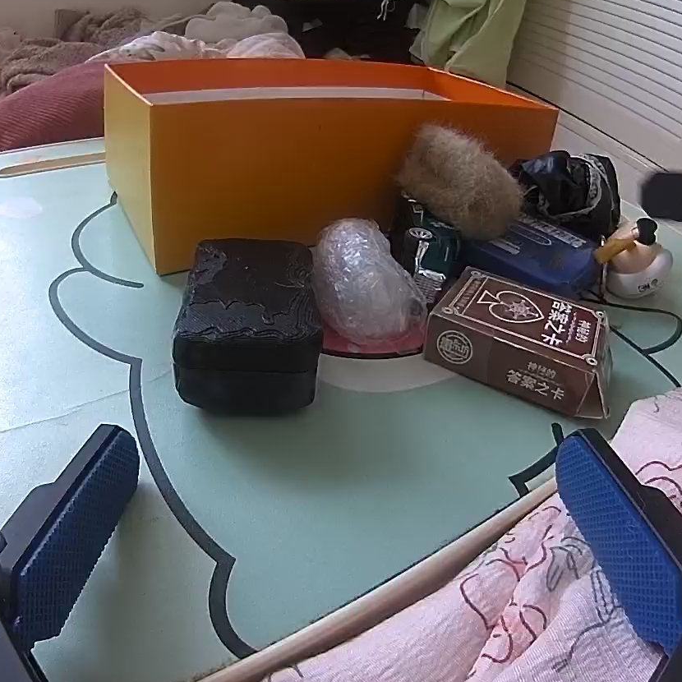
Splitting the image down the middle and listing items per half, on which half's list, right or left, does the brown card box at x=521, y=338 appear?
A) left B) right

B)

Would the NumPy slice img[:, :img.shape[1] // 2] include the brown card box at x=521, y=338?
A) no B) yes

A)

